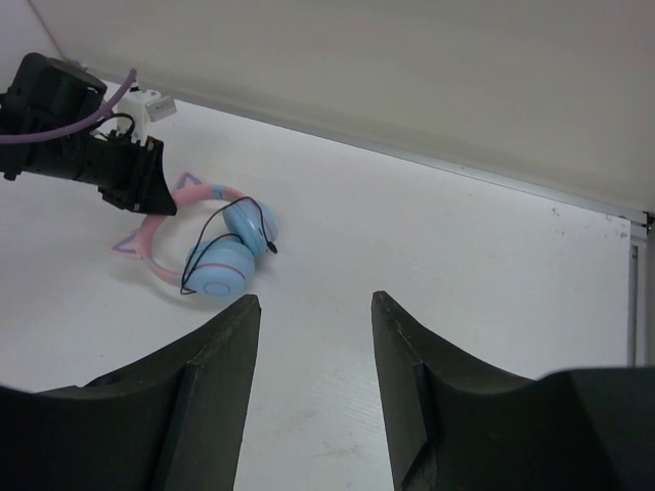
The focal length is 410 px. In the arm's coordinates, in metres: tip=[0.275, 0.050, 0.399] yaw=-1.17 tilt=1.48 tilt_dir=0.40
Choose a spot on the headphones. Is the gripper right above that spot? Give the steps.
Headphones: pixel (219, 266)
Going straight down, the gripper lands at: (337, 454)
Error right in the image ≈ -0.141 m
Error up in the image ≈ 0.201 m
Image right, in the arm's axes = (cos(yaw), sin(yaw)) = (cos(-1.17), sin(-1.17)) = (0.390, -0.921)
Image up, in the arm's axes = (-sin(yaw), cos(yaw)) = (0.921, 0.390)
Move = error right · image right + error up · image up = -0.141 · (0.390, -0.921) + 0.201 · (0.921, 0.390) = (0.130, 0.208) m
Target = tip + move = (0.275, 0.050) + (0.130, 0.208) = (0.405, 0.258) m
Distance to move = √(0.130² + 0.208²) = 0.245 m
Lined up (within 0.02 m)? 0.245 ≥ 0.02, so no
